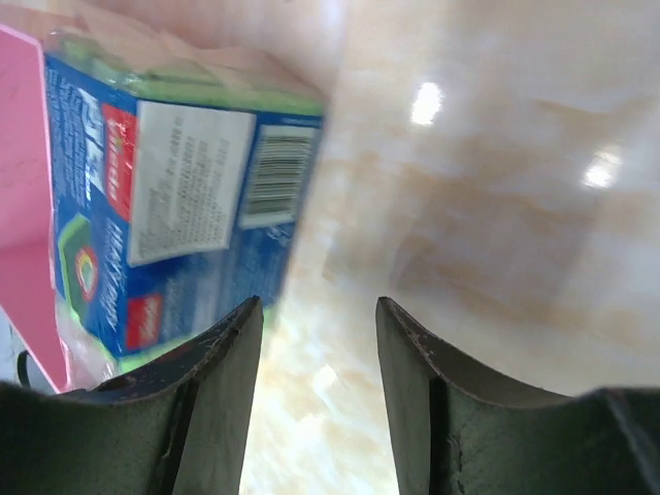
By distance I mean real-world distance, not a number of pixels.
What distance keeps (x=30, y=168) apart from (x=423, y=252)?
0.271m

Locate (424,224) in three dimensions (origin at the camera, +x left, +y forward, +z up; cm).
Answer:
(-3.3, 14.1, 0.9)

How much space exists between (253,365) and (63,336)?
9.8 cm

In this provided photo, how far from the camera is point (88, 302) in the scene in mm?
144

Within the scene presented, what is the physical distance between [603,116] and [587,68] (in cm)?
1.3

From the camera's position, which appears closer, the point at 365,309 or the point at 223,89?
the point at 223,89

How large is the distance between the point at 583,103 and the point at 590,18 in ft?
0.067

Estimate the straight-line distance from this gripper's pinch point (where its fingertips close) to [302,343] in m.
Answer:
0.051

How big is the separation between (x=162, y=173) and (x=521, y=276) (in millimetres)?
111

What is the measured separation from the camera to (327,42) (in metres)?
0.149

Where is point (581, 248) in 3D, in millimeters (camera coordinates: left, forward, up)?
(-71, 113, 1)

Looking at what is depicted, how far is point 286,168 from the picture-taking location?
5.98 inches

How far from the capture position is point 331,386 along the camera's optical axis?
187mm

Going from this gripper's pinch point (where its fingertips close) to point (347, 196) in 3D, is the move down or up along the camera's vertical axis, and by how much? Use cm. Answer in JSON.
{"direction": "up", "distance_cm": 4.1}

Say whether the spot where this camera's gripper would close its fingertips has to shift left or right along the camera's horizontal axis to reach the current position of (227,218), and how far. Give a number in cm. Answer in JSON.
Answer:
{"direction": "left", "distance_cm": 3.2}

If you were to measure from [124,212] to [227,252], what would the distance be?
0.042m

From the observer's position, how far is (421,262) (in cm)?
14.5

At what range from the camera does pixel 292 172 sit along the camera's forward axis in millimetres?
156

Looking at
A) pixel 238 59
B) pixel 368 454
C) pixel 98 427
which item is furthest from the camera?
pixel 368 454

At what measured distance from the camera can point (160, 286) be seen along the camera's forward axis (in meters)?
0.134

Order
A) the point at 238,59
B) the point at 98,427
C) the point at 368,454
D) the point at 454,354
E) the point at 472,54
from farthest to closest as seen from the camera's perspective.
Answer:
the point at 368,454
the point at 238,59
the point at 472,54
the point at 454,354
the point at 98,427

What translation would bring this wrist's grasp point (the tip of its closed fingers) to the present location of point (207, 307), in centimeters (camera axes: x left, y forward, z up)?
(4.3, 0.7, -0.2)

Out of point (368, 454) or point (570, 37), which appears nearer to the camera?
point (570, 37)

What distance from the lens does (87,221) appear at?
13.3cm

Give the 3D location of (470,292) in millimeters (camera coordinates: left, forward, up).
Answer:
(-47, 135, -14)

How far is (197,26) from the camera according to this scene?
0.624 feet

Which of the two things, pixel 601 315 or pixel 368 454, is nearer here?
pixel 601 315
